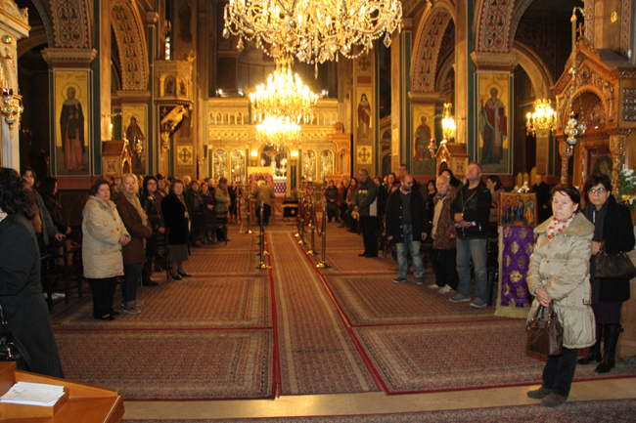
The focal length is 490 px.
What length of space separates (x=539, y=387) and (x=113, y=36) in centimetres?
1554

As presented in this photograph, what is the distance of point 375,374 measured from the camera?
12.4 ft

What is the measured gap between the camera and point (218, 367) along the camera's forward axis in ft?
12.9

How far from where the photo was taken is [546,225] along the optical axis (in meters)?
3.29

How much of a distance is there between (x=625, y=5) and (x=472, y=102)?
4277 millimetres

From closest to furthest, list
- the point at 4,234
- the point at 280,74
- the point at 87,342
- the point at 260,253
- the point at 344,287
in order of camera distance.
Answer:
the point at 4,234 → the point at 87,342 → the point at 344,287 → the point at 260,253 → the point at 280,74

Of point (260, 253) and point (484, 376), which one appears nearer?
point (484, 376)

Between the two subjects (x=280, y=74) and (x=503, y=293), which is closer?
(x=503, y=293)

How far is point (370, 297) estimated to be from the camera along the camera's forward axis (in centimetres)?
627

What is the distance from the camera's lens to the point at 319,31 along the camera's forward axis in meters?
8.48

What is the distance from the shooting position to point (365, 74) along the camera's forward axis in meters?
22.0

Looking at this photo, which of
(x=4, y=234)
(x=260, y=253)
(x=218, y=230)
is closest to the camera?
(x=4, y=234)

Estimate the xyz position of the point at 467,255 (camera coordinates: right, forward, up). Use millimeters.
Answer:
(1790, 5863, -528)

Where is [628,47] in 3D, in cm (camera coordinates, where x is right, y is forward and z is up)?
(390, 614, 207)

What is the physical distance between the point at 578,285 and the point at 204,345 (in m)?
3.10

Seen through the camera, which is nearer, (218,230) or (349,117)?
(218,230)

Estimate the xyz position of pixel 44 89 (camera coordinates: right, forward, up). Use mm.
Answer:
(-11706, 20922, 5235)

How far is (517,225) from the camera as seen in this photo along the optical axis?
5316 millimetres

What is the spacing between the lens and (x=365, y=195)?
9578 millimetres

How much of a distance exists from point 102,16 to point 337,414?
387 inches

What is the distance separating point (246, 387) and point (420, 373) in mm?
1337

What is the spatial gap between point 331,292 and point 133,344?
110 inches

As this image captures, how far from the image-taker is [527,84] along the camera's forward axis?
64.2 feet
